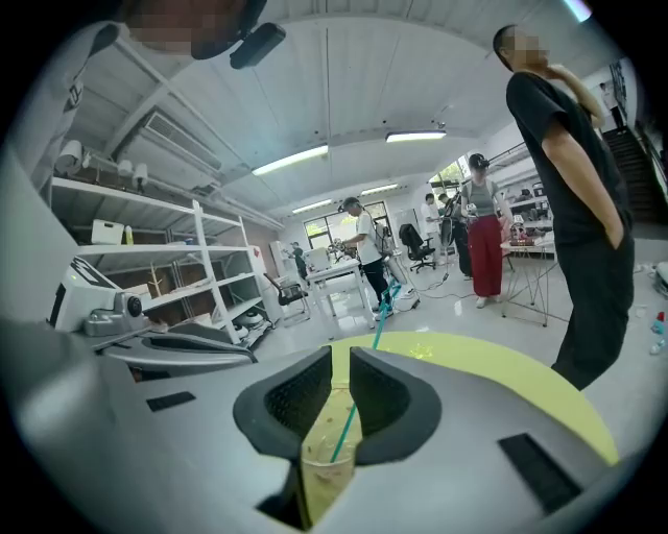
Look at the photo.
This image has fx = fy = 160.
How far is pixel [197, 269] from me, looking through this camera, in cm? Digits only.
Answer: 188.1
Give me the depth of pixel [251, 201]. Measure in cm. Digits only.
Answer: 347.3
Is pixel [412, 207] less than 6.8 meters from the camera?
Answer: yes
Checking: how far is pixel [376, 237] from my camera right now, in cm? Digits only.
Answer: 176.0
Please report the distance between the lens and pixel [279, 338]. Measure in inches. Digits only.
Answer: 86.5
